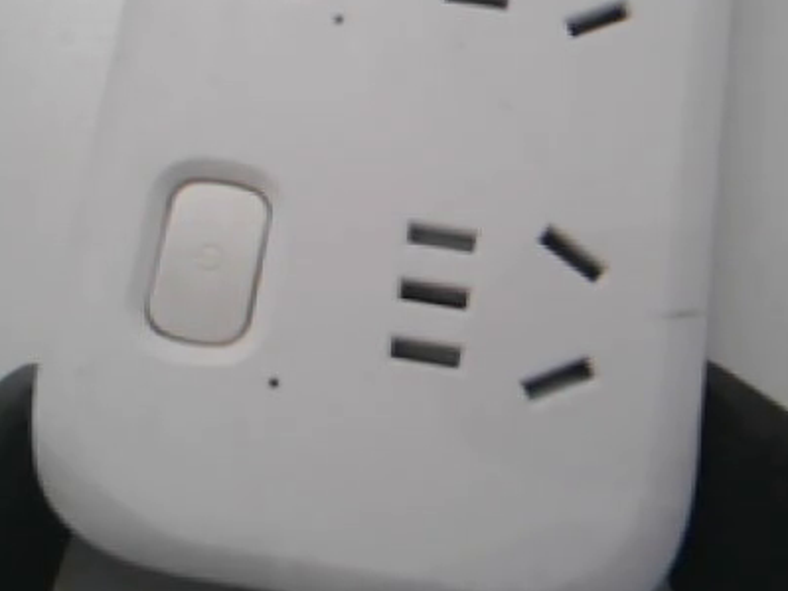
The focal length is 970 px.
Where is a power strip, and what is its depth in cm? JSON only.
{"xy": [380, 499], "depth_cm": 9.3}
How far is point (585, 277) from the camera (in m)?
0.099
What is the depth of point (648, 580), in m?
0.094
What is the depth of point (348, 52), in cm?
10.4
